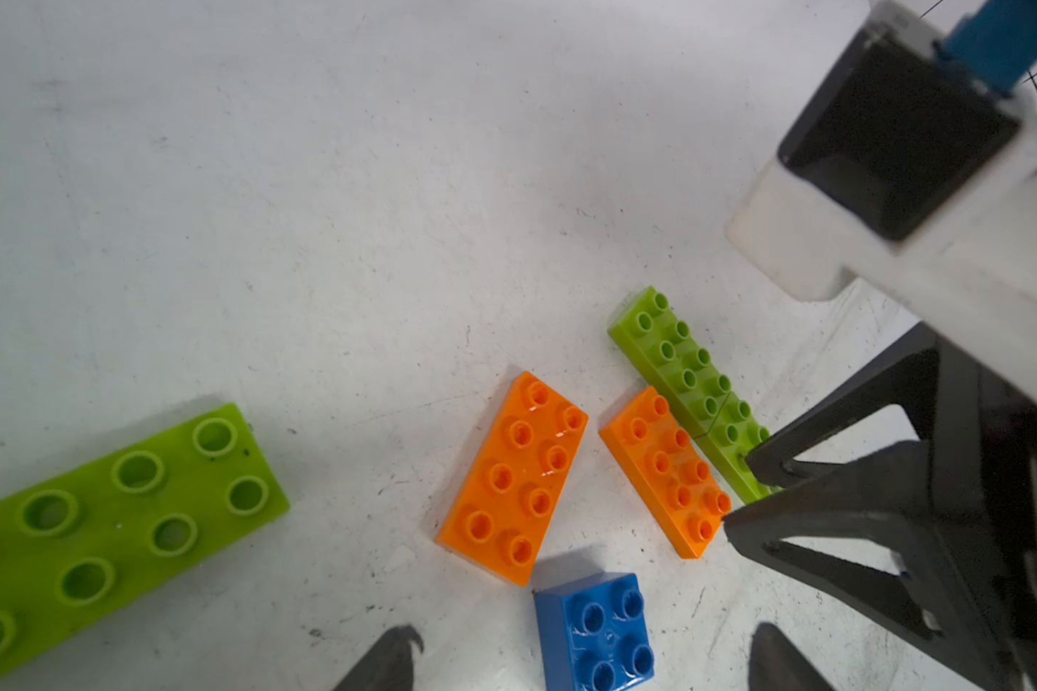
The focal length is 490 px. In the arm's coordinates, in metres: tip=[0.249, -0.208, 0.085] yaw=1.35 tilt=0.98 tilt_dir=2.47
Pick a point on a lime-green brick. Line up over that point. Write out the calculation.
Lime-green brick: pixel (7, 578)
Spot straight below the gripper: (435, 617)
Error right in the picture ~ -0.095 m
Error up in the picture ~ 0.012 m
Picture right, in the arm's axes = (cos(yaw), sin(yaw)) = (cos(1.35), sin(1.35)) = (0.219, 0.976)
Picture up, in the arm's axes = (-sin(yaw), cos(yaw)) = (-0.976, 0.219)
Move = error right * picture right + error up * picture up = -0.095 * (0.219, 0.976) + 0.012 * (-0.976, 0.219) = (-0.033, -0.090) m
Target = tip + move = (0.249, -0.208) + (-0.033, -0.090) = (0.216, -0.298) m
Distance to move = sqrt((-0.033)**2 + (-0.090)**2) = 0.096 m
Already lined up (within 0.02 m)? 0.096 >= 0.02, so no
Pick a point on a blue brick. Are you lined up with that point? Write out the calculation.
Blue brick: pixel (593, 639)
Spot straight below the gripper: (435, 617)
Error right in the picture ~ 0.046 m
Error up in the picture ~ -0.006 m
Picture right, in the arm's axes = (cos(yaw), sin(yaw)) = (cos(1.35), sin(1.35)) = (0.219, 0.976)
Picture up, in the arm's axes = (-sin(yaw), cos(yaw)) = (-0.976, 0.219)
Move = error right * picture right + error up * picture up = 0.046 * (0.219, 0.976) + (-0.006) * (-0.976, 0.219) = (0.016, 0.044) m
Target = tip + move = (0.249, -0.208) + (0.016, 0.044) = (0.265, -0.164) m
Distance to move = sqrt(0.016**2 + 0.044**2) = 0.047 m
Lined up (within 0.02 m)? 0.047 >= 0.02, so no
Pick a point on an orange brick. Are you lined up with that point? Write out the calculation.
Orange brick: pixel (512, 488)
Spot straight below the gripper: (435, 617)
Error right in the picture ~ 0.019 m
Error up in the picture ~ 0.037 m
Picture right, in the arm's axes = (cos(yaw), sin(yaw)) = (cos(1.35), sin(1.35)) = (0.219, 0.976)
Picture up, in the arm's axes = (-sin(yaw), cos(yaw)) = (-0.976, 0.219)
Move = error right * picture right + error up * picture up = 0.019 * (0.219, 0.976) + 0.037 * (-0.976, 0.219) = (-0.032, 0.027) m
Target = tip + move = (0.249, -0.208) + (-0.032, 0.027) = (0.217, -0.181) m
Distance to move = sqrt((-0.032)**2 + 0.027**2) = 0.042 m
Lined up (within 0.02 m)? 0.042 >= 0.02, so no
